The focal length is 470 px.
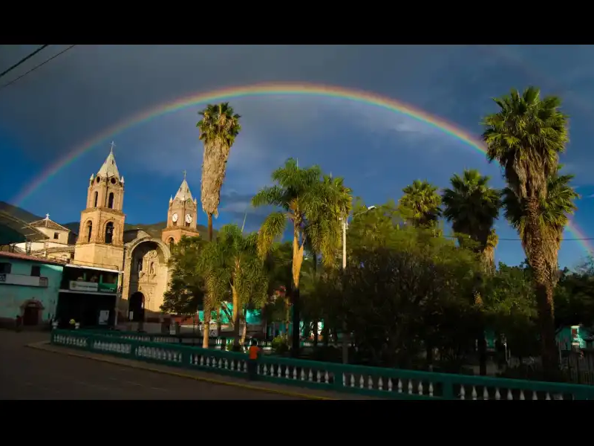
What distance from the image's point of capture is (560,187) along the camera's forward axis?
83.9 feet

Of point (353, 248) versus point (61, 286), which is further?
point (61, 286)

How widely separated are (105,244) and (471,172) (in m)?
54.8

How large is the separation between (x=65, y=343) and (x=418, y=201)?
27322mm

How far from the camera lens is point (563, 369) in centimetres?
2056

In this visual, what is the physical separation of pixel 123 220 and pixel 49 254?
12625 mm

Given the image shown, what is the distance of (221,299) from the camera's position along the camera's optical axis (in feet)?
94.4

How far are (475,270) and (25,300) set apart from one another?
40.7 meters

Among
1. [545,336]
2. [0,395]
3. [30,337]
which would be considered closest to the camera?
[0,395]

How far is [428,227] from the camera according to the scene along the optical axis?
3285 cm

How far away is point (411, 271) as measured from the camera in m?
17.7

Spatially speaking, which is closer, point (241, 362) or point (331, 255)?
point (241, 362)

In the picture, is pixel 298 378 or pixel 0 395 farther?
pixel 298 378

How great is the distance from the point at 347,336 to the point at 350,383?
6976 mm

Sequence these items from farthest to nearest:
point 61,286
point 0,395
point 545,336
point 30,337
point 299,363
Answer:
1. point 61,286
2. point 30,337
3. point 545,336
4. point 299,363
5. point 0,395

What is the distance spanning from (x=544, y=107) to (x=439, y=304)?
11.2 m

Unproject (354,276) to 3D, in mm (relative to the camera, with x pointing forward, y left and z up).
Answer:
(18994, -2340, -2189)

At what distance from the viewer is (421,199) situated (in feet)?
126

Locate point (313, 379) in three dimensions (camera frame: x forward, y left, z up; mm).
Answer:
(14128, -506, -4721)

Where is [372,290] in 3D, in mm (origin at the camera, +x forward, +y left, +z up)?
(17817, -2875, -2564)

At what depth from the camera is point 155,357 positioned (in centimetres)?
1895

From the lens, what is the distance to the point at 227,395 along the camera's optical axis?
12956mm

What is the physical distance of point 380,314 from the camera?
57.2 feet
